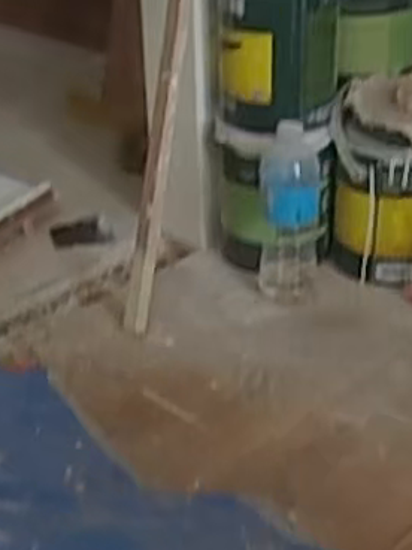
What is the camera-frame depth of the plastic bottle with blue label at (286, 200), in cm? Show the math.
Edges: (290, 120), (288, 302)
Physical span parallel to the image plane ≈ 24.1 cm
Span in pixels = √((290 − 288)² + (302 − 120)²) = 182 px
Focal length ≈ 960 px
Distance from the camera = focal length × physical span / span in pixels = 960 × 24.1 / 182 = 127.1 cm
